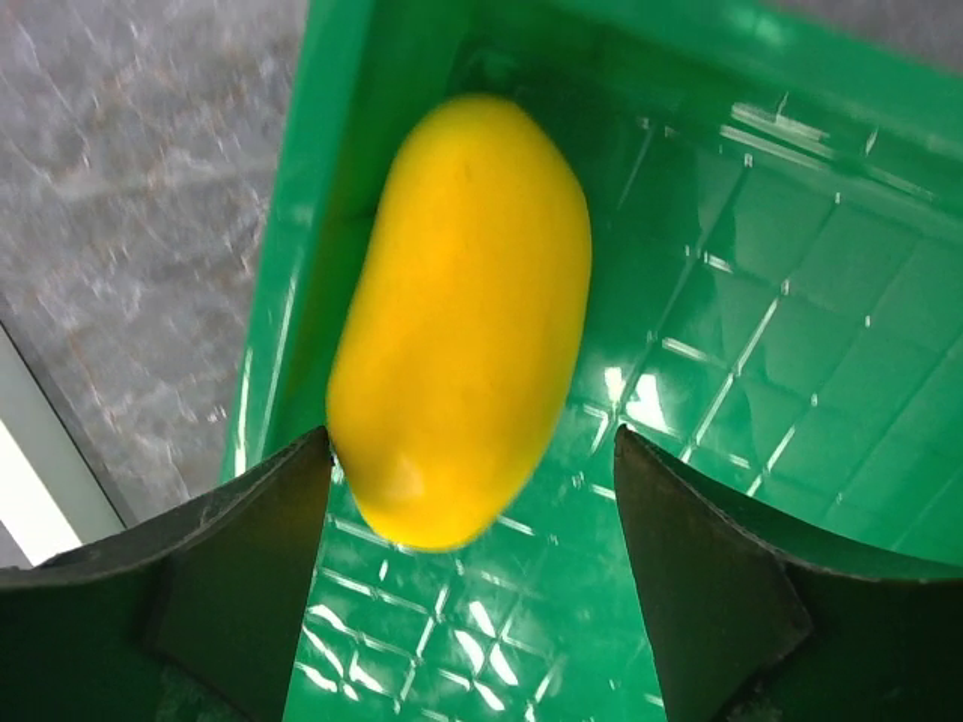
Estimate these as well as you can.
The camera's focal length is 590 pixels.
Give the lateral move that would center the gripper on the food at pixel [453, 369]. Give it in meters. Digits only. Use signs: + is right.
-0.003
